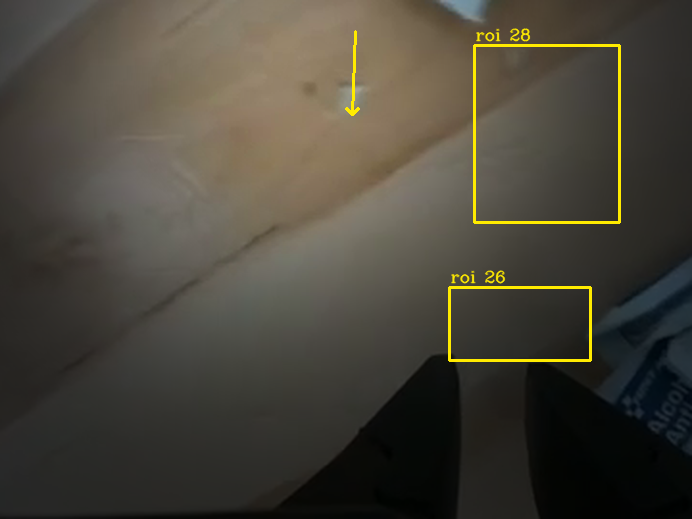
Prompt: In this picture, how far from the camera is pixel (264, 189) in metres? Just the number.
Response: 0.104

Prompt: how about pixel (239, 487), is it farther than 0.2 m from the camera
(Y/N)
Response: N

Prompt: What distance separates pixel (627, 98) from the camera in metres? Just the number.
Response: 0.089

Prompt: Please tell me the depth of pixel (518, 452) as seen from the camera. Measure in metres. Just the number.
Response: 0.126

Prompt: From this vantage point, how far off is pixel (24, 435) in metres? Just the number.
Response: 0.137

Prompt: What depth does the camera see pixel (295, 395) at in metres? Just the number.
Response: 0.124

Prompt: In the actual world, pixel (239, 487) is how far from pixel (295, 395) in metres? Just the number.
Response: 0.030

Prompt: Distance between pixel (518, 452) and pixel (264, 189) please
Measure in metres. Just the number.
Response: 0.075

